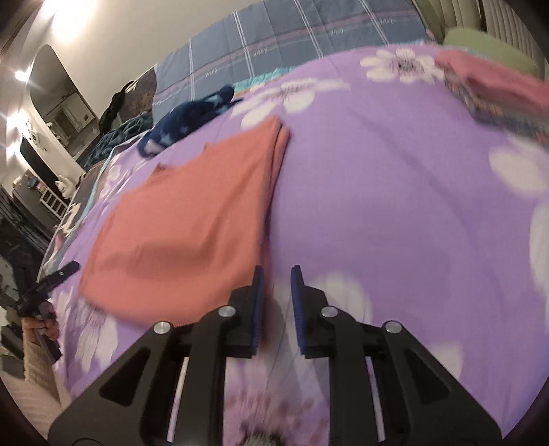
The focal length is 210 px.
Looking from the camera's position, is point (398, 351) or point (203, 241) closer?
point (398, 351)

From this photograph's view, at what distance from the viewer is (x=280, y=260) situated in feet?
0.492

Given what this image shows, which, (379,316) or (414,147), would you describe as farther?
(414,147)

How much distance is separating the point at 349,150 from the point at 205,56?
1.079 m

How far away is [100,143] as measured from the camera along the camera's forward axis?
37.76 inches

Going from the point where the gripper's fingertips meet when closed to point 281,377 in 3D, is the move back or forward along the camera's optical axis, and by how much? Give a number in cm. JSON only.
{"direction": "back", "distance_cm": 2.7}

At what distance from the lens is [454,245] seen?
3.65 inches

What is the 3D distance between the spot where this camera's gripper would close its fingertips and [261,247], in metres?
0.035

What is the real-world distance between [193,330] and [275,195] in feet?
0.457

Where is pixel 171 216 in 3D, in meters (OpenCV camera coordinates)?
(-0.133, -0.003, 0.247)

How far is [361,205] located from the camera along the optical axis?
5.62 inches

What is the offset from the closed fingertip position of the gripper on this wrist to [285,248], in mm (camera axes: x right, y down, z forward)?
(6, -15, 24)

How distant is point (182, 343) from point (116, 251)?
298 mm

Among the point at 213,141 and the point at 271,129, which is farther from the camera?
the point at 213,141

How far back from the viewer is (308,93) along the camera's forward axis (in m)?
0.307

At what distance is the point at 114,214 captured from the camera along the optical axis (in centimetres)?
35.6

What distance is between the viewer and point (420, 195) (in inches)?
4.73

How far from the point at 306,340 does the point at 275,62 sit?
0.988 m

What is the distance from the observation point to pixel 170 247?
0.697ft

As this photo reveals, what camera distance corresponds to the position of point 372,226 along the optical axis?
0.130 m

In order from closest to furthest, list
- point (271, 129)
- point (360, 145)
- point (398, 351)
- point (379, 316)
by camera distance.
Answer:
point (398, 351)
point (379, 316)
point (360, 145)
point (271, 129)

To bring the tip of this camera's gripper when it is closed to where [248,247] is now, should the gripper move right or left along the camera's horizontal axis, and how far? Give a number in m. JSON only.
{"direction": "left", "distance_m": 0.022}

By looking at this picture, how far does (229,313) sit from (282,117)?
0.275 m

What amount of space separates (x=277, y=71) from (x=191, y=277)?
34.53 inches

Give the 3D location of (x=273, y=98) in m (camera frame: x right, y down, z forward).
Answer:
(-0.002, -0.222, 0.347)

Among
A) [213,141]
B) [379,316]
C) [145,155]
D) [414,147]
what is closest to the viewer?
[379,316]

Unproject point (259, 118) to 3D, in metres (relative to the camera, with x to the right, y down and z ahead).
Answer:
(-0.024, -0.158, 0.307)
